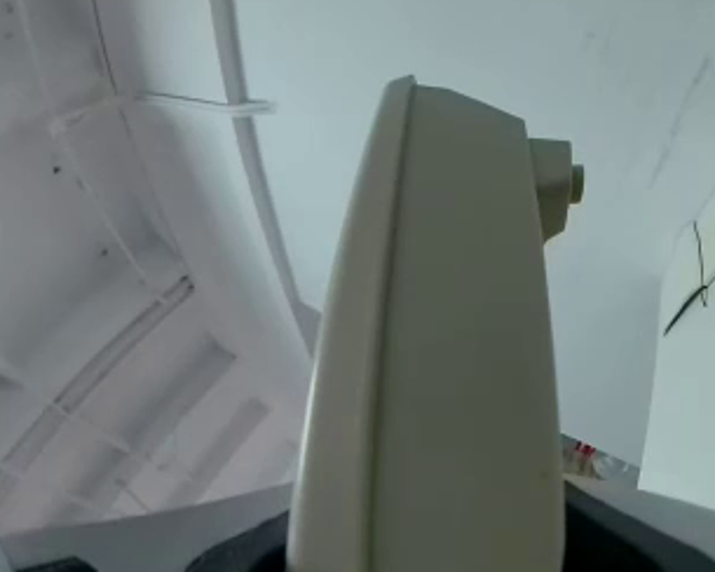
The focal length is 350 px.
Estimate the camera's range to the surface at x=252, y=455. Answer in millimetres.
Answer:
about 3834 millimetres
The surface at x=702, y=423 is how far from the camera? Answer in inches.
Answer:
about 11.1 inches
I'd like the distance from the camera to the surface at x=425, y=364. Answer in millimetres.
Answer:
about 80 millimetres
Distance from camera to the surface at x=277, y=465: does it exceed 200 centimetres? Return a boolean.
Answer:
true
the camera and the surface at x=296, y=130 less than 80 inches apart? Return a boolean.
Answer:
true
